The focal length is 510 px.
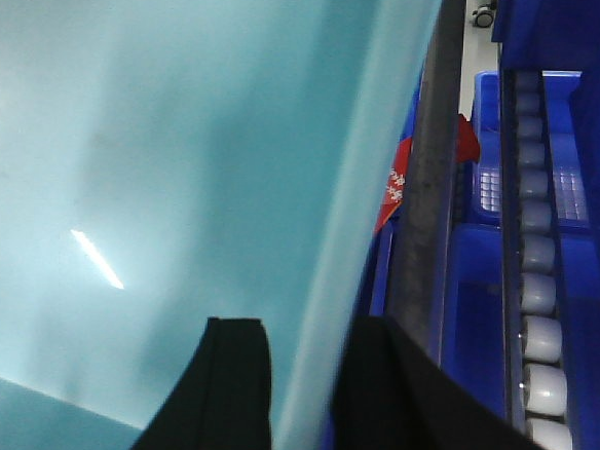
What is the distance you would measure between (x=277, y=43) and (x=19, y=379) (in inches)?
6.80

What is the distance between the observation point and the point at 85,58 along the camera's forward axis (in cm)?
20.7

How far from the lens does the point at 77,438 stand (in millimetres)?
193

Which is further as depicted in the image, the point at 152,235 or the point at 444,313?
the point at 444,313

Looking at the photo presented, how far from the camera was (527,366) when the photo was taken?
13.82 inches

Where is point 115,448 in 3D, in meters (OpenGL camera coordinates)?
(-0.069, -0.084, -0.193)

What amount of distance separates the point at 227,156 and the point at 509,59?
0.436m

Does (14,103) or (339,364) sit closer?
(339,364)

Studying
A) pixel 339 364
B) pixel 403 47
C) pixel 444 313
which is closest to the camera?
pixel 339 364

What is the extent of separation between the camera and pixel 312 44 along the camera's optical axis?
0.656 ft

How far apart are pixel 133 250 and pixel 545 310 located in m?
0.308

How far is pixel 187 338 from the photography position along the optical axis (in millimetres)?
200

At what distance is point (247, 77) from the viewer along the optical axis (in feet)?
0.664

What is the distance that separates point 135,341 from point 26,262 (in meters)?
0.056

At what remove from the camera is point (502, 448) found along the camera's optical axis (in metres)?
0.066

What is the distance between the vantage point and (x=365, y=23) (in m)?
0.199

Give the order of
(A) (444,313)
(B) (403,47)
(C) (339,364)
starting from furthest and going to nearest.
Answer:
(A) (444,313)
(B) (403,47)
(C) (339,364)

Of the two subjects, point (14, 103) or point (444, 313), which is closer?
point (14, 103)

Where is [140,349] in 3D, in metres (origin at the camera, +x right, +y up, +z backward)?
(-0.063, -0.049, -0.201)

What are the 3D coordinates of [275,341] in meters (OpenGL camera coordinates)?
(-0.009, -0.045, -0.195)

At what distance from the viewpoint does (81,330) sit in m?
0.203

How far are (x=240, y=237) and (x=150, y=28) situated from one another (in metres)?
0.094

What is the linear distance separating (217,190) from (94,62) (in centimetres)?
7.4
